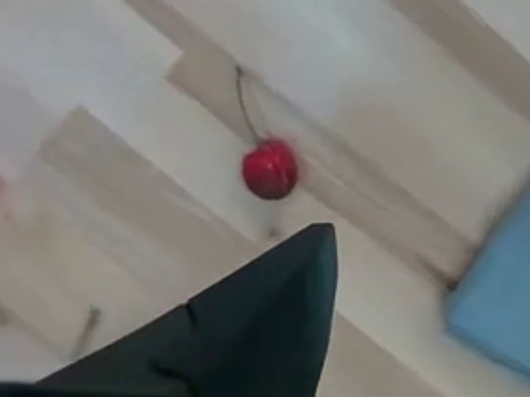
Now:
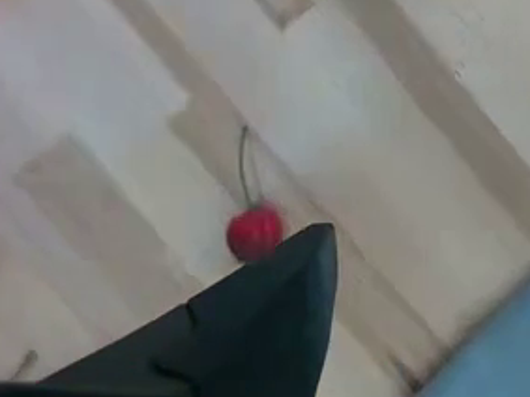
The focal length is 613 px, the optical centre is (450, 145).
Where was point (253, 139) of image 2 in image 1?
[249, 78]
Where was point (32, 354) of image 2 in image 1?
[97, 313]
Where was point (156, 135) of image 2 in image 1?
[157, 92]
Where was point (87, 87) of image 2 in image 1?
[81, 57]
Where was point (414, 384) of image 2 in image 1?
[449, 283]
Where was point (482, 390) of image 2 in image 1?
[513, 279]
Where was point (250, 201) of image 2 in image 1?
[258, 138]
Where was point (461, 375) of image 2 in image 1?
[491, 268]
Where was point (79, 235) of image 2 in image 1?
[109, 198]
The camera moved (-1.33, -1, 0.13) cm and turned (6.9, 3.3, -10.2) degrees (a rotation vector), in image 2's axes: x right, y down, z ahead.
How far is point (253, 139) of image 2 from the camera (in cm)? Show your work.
Match in image 1: (249, 78)
Lens distortion: small
Corrected for the turn = (249, 78) rotated by (-6.9, -3.3, 10.2) degrees = (220, 113)
Shift in x = 220 − 253 = -33 px
Pixels from centre = 220 − 450 = -230 px
Depth = (focal length × move right − pixels from centre × move ahead) / shift = (613 × (-1.33) − (-230) × 0.13) / (-33) = (-815.29 − (-29.9)) / (-33) = -785.39 / (-33) = 23.8 cm
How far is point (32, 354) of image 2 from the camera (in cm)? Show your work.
Match in image 1: (97, 313)
Lens distortion: too large to triangulate
Depth by eye ≈ 23.5 cm
